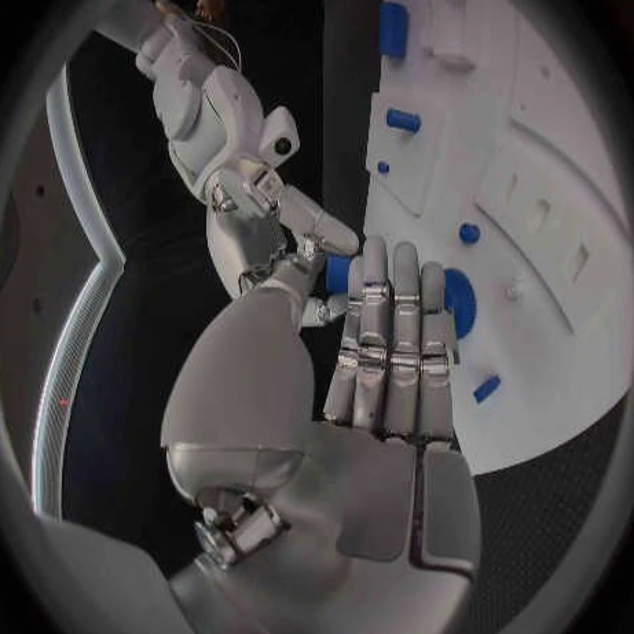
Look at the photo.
(1) Which is closer: the point at [465, 391], the point at [422, 237]?
Solution: the point at [465, 391]
(2) Nearer to camera: the point at [157, 409], or the point at [420, 211]?
Solution: the point at [420, 211]
(3) Which one is farther, camera-wise: the point at [162, 242] or the point at [396, 187]?
Solution: the point at [162, 242]
